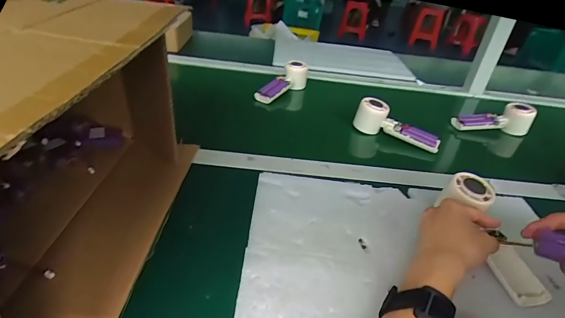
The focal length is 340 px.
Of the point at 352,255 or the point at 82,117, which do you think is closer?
the point at 352,255

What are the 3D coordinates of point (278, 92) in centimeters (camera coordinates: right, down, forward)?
(-0.8, -14.4, 73.4)

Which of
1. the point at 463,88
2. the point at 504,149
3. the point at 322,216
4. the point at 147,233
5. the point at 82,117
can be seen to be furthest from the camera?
the point at 463,88

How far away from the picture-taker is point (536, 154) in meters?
0.925

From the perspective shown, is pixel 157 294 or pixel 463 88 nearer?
pixel 157 294

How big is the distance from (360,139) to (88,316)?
52.6 centimetres

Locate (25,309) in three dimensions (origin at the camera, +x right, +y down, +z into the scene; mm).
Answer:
(-224, 131, 295)

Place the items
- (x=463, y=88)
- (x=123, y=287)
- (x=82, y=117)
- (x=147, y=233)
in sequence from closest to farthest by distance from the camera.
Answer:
(x=123, y=287) → (x=147, y=233) → (x=82, y=117) → (x=463, y=88)

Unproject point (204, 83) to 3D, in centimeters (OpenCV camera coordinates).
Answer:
(-21.8, -21.2, 95.4)

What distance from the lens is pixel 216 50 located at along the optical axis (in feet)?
4.095

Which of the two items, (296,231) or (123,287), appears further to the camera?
(296,231)

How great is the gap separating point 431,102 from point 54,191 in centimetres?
92.6

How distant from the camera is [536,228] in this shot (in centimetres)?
37.5

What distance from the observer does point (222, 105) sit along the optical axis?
99.4 centimetres

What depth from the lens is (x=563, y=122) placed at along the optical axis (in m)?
0.922

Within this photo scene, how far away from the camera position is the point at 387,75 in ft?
3.082

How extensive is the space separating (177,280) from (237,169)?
206mm

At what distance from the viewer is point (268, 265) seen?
36.5 cm

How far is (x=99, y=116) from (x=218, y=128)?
56.6 centimetres

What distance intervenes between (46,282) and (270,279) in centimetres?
21.3

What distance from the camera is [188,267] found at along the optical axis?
14.43 inches

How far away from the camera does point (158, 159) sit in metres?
0.478

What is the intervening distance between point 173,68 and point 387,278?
32.46 inches
